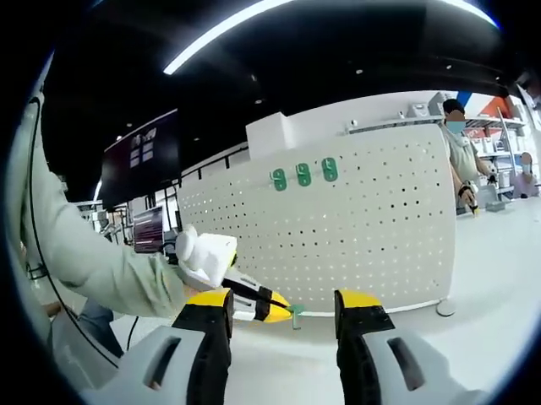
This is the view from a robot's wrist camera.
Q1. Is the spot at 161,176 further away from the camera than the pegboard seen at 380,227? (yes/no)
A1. yes

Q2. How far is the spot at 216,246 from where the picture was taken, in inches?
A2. about 8.0 in

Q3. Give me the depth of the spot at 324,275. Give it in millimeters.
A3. about 338 mm

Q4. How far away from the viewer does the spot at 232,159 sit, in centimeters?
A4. about 397.4 cm

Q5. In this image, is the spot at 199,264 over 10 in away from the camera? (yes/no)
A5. no

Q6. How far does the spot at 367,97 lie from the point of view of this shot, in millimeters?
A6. about 2262 mm

